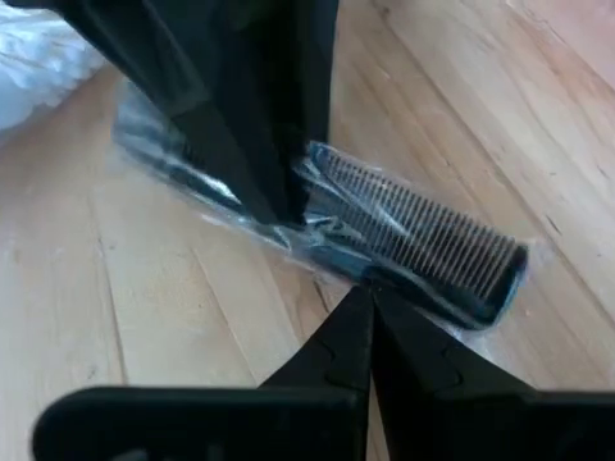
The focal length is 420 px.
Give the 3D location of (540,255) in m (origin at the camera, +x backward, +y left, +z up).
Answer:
(-0.101, -0.059, -0.006)

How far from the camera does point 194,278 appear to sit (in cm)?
12.0

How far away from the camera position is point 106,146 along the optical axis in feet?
0.48

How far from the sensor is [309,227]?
108mm

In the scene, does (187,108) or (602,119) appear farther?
(602,119)

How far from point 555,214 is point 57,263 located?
14.3cm

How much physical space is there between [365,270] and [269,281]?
2.8cm

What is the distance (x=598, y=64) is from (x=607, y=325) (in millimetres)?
86

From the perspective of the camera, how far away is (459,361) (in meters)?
0.07

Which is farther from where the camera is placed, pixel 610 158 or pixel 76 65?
pixel 76 65

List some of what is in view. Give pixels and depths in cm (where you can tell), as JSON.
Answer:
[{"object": "table", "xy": [37, 334]}, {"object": "black plastic comb", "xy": [433, 243], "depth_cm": 9.7}]

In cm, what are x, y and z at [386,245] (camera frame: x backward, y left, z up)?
(-10.1, -1.9, -0.4)

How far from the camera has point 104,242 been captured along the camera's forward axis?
0.13 metres

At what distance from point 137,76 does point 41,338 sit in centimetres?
8.0

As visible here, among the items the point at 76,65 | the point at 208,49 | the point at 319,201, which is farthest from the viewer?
the point at 76,65

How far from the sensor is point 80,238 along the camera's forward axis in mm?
130

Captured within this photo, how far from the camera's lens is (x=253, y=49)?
0.321 feet

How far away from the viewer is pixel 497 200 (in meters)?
0.11
